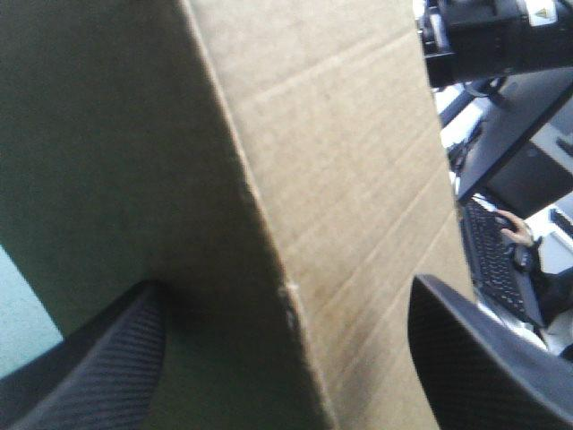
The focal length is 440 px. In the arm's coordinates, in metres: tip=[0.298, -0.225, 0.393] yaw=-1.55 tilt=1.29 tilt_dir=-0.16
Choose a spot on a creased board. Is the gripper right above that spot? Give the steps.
Creased board: at (340, 178)
Where the gripper would land: (288, 309)
Offset right in the picture ≈ -0.002 m
Offset up in the picture ≈ 0.023 m
Picture right, in the arm's axes = (cos(yaw), sin(yaw)) = (cos(-1.55), sin(-1.55)) = (0.021, -1.000)
Picture up, in the arm's axes = (-sin(yaw), cos(yaw)) = (1.000, 0.021)
Move = offset right * picture right + offset up * picture up = -0.002 * (0.021, -1.000) + 0.023 * (1.000, 0.021) = (0.023, 0.002) m
Goal = tip + move = (0.298, -0.225) + (0.023, 0.002) = (0.321, -0.223) m
Length of the move = sqrt(0.023^2 + 0.002^2) = 0.023 m
Lined up (within 0.02 m)? 0.023 >= 0.02, so no
